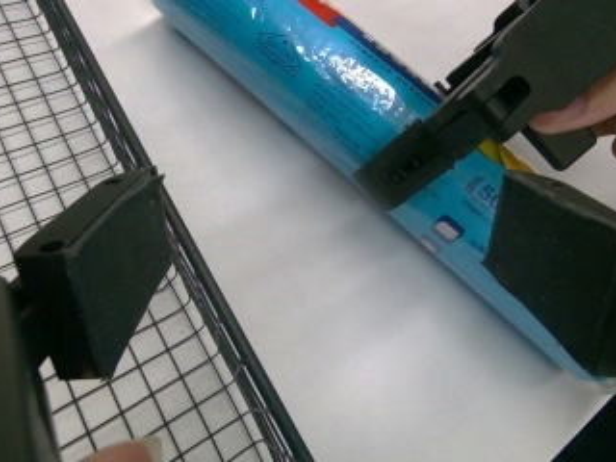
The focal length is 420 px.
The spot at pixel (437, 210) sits 0.179 m from the camera.
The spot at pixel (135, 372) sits 0.169 m from the camera.
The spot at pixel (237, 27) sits 0.196 m from the camera.
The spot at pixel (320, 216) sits 0.215 m from the camera.
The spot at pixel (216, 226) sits 0.201 m from the camera.
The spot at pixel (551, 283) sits 0.083 m from the camera.
